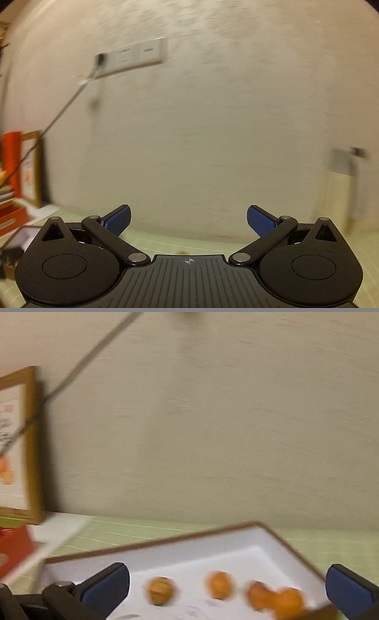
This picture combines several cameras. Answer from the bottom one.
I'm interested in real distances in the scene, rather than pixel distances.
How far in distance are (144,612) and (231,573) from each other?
5.20 inches

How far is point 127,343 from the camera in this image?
54.9 centimetres

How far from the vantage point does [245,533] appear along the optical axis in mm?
449

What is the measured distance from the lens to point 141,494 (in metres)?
0.618

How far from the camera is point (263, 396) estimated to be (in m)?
0.494

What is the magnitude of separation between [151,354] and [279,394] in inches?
9.45

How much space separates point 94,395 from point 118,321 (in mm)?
157

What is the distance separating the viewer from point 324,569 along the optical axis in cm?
38.1

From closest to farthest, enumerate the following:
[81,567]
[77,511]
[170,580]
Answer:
1. [170,580]
2. [81,567]
3. [77,511]

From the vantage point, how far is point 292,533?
1.616 feet

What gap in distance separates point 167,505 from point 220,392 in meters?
0.239

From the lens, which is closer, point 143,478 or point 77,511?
point 143,478

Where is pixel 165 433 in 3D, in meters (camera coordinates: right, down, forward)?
(-0.044, -0.060, 0.569)

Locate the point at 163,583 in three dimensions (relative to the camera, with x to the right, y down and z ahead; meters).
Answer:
(-0.034, 0.142, 0.355)

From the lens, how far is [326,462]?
483mm

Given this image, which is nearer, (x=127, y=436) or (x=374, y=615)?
(x=374, y=615)

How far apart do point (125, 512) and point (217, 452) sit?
241mm

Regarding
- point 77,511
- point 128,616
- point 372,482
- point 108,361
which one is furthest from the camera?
point 77,511

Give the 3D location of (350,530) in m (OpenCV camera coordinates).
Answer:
(0.274, 0.109, 0.469)

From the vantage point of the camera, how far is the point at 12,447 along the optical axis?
0.636 m

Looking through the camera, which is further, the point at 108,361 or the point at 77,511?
the point at 77,511

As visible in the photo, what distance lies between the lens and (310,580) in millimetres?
318

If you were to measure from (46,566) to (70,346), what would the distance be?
0.445 meters
